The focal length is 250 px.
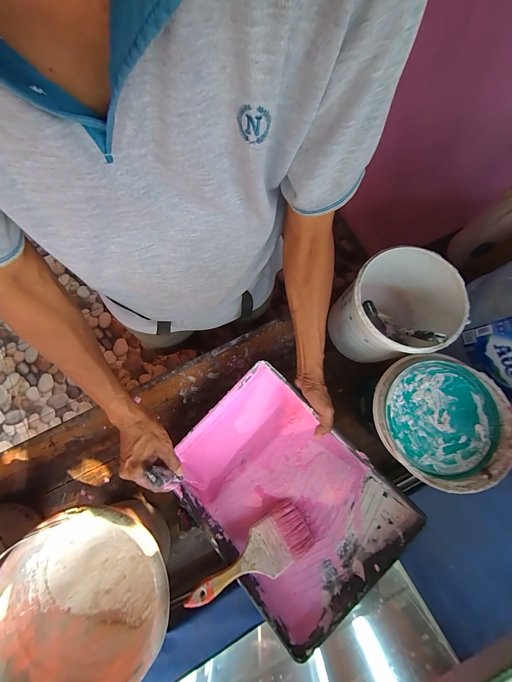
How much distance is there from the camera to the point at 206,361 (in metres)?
0.584

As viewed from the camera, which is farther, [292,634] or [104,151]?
[292,634]

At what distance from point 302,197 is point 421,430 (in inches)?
13.86

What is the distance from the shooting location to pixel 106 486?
53.2 cm

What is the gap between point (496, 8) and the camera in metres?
0.680

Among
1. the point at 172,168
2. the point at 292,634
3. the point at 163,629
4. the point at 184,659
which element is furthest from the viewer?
the point at 184,659

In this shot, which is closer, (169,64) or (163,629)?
(169,64)

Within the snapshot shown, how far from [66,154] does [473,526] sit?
0.798 meters

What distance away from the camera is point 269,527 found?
42.1cm

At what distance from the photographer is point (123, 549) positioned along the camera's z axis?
478mm

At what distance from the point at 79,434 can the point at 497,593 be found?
34.13 inches

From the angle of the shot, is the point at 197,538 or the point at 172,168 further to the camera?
the point at 197,538

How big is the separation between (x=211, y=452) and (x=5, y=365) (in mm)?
1476

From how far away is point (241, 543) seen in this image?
1.447 ft

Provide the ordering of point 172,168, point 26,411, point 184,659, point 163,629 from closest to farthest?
1. point 172,168
2. point 163,629
3. point 184,659
4. point 26,411

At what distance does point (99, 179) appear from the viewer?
0.627ft

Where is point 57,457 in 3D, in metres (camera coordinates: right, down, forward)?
(-0.420, 0.247, 0.537)

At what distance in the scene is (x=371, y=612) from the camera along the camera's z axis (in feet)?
1.501

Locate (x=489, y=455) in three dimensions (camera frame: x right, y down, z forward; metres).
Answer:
(0.336, 0.165, 0.365)

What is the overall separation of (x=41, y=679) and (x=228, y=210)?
671 millimetres

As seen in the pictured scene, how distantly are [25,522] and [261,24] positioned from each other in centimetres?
79.4

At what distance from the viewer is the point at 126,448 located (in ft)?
1.192

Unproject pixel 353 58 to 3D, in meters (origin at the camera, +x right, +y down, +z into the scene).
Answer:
(0.061, -0.177, 0.159)
